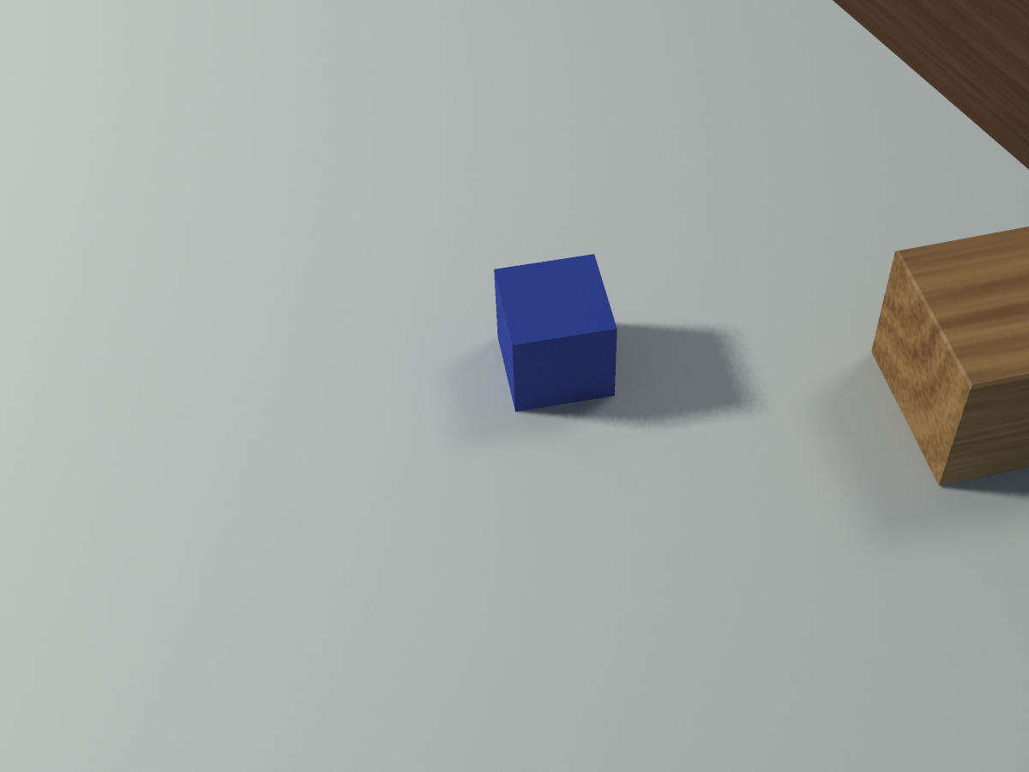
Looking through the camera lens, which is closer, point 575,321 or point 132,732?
point 132,732

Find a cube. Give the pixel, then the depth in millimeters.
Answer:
[556, 332], 284 millimeters

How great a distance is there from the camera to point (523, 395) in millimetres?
294

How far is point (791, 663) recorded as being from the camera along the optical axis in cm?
26.1

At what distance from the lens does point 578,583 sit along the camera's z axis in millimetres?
272

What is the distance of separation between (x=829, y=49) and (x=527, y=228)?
0.10 metres

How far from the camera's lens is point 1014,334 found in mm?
268

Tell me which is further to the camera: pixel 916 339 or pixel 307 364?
pixel 307 364

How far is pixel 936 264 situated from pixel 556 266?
7.3 centimetres

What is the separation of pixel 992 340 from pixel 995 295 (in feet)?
0.04

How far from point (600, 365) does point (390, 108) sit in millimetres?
102

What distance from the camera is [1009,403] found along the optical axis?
0.876 ft

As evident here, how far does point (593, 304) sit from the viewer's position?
288 millimetres

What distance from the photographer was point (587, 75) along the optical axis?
36.4 cm

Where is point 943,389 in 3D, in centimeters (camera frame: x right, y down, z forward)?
(7.8, 0.1, 27.2)

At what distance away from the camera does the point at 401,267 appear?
32.5 cm

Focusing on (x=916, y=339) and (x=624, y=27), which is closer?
(x=916, y=339)

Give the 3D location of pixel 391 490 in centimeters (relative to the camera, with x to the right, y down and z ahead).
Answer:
(-2.4, 2.0, 28.7)
